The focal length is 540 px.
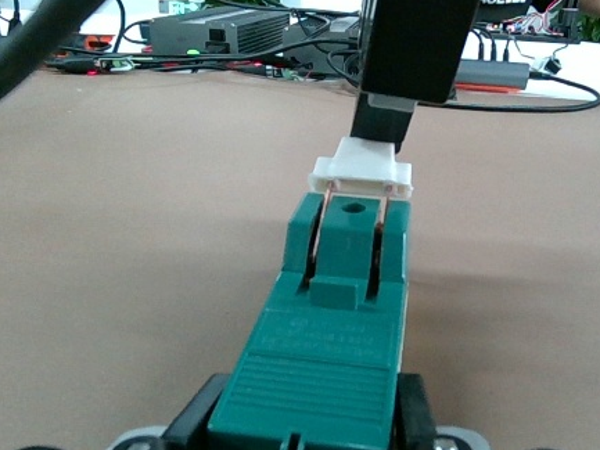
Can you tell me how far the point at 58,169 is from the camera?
364 mm

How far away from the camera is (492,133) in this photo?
1.449 feet

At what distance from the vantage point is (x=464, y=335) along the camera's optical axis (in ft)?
0.654

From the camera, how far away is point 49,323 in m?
0.213

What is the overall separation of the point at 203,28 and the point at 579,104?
46.5cm

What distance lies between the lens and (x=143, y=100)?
1.744ft

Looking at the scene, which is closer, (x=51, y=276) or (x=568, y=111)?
(x=51, y=276)

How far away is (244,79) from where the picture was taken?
623mm

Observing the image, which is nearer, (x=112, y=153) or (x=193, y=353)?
(x=193, y=353)

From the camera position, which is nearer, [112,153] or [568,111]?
[112,153]

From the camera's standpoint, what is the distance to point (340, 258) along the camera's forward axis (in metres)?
0.178

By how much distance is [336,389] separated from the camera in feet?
0.446

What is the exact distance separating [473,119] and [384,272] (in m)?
0.351

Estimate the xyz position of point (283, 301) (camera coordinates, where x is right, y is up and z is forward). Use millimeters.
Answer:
(-5, -24, 169)

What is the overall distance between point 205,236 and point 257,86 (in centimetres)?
35.3

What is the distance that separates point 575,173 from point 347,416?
305mm

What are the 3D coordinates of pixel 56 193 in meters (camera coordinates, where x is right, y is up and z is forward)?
(-0.142, 0.019, 0.330)
